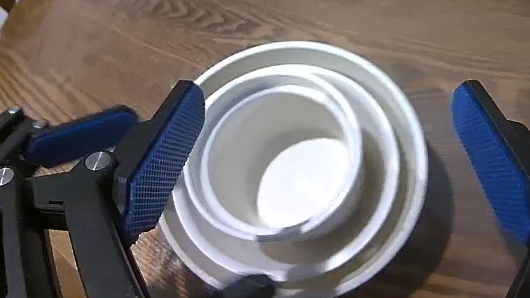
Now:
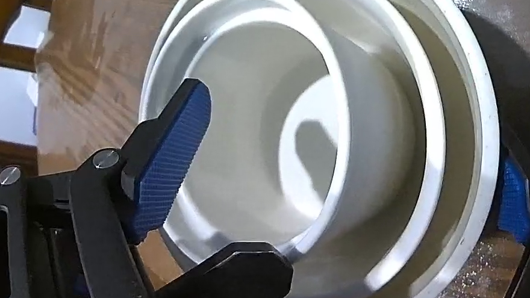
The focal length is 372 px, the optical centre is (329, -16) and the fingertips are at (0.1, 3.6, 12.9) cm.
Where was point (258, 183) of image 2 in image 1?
[240, 202]
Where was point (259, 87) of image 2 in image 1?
[263, 136]
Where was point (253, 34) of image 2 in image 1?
[289, 101]
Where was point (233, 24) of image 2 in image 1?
[278, 90]
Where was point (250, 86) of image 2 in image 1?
[258, 137]
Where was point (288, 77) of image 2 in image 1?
[283, 135]
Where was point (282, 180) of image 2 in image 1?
[259, 205]
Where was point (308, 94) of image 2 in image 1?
[291, 152]
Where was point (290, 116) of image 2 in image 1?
[274, 162]
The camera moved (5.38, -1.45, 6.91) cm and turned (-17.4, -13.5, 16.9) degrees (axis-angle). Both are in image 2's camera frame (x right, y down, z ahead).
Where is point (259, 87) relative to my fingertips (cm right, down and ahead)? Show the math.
Match in image 1: (263, 136)
Lens distortion: large, but it mostly cancels out here
Corrected for the turn = (263, 136) rotated by (17.4, 13.5, -16.9) degrees = (380, 15)
Shift in x = 380 − 259 = 121 px
Pixels from centre = 380 − 329 = 51 px
Depth = (focal length × move right − pixels from centre × move ahead) / shift = (372 × 5.38 − 51 × 6.91) / 121 = (2001.36 − 352.41) / 121 = 1648.95 / 121 = 13.6 cm
Right of the camera ≈ -2.7 cm
Down from the camera ≈ 3.9 cm
Offset = (right, down, depth) − fingertips = (-2.7, 3.9, 13.6) − (0.1, 3.6, 12.9) = (-2.8, 0.3, 0.7) cm
If I closed now, would that point be between the fingertips? maybe
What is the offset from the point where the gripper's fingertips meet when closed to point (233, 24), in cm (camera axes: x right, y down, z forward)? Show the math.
Match in image 1: (278, 90)
Lens distortion: small
Corrected for the turn = (278, 90) rotated by (17.4, 13.5, -16.9) degrees = (381, -27)
Shift in x = 381 − 233 = 148 px
Pixels from centre = 381 − 329 = 52 px
Depth = (focal length × move right − pixels from centre × move ahead) / shift = (372 × 5.38 − 52 × 6.91) / 148 = (2001.36 − 359.32) / 148 = 1642.04 / 148 = 11.1 cm
Right of the camera = (x − centre x) × depth / focal length = (233 − 329) × 11.1 / 372 = -2.9 cm
Down from the camera = (y − centre y) × depth / focal length = (24 − (-16)) × 11.1 / 372 = 1.2 cm
Offset = (right, down, depth) − fingertips = (-2.9, 1.2, 11.1) − (0.1, 3.6, 12.9) = (-3.0, -2.4, -1.8) cm
If I closed now, would that point be between the fingertips? no
